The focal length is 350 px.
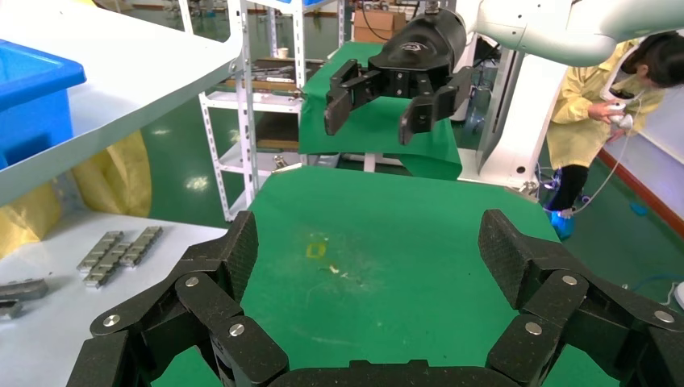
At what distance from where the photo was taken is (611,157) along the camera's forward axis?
288.4cm

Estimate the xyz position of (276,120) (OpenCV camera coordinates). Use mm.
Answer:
(-434, -504, 2287)

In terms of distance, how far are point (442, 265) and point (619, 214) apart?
2463mm

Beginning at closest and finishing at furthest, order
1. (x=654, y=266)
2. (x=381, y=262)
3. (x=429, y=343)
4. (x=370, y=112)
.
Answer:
(x=429, y=343) → (x=381, y=262) → (x=370, y=112) → (x=654, y=266)

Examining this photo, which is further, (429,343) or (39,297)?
(39,297)

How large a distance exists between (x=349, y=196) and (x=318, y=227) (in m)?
0.128

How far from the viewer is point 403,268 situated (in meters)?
0.585

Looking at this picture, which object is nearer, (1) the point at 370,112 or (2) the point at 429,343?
(2) the point at 429,343

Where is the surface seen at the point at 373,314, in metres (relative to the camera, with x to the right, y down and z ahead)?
(0.043, 0.168, 0.504)

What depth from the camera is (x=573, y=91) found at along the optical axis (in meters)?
1.653

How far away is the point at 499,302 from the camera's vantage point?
537 millimetres

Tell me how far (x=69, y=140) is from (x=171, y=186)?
6.931 feet

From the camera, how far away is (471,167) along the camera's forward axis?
2.104 meters

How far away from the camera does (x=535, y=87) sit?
1.667 m

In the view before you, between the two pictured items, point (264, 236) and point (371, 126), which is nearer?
point (264, 236)

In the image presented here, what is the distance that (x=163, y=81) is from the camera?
46.8 centimetres

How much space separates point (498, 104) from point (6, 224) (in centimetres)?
193.9

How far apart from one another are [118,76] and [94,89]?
0.162 feet

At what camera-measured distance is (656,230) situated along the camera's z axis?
2233mm

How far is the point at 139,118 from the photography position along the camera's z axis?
378 mm

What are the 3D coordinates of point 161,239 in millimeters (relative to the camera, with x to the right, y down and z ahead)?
(-402, 93, 775)

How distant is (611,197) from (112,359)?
3.168 m

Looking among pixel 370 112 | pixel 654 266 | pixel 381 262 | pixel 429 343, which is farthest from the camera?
pixel 654 266
